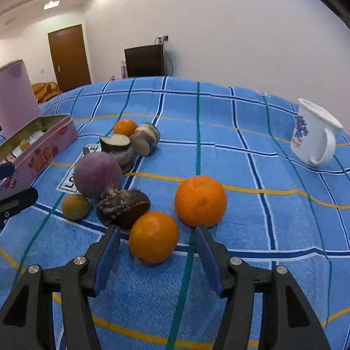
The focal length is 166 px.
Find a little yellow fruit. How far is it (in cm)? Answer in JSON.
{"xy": [75, 206], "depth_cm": 14.7}
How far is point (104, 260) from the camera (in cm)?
7.9
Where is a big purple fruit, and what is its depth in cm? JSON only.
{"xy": [97, 175], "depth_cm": 14.3}
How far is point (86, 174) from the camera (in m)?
0.143
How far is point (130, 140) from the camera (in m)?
0.198
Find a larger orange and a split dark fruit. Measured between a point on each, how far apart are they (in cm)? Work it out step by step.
Larger orange: at (200, 200), depth: about 12.6 cm
Split dark fruit: at (123, 206), depth: about 12.1 cm
Offset in the image plane: about 5.9 cm
Depth offset = 12.6 - 12.1 = 0.5 cm
Distance = sqrt(offset in the image plane^2 + depth offset^2) = sqrt(5.9^2 + 0.5^2) = 5.9 cm
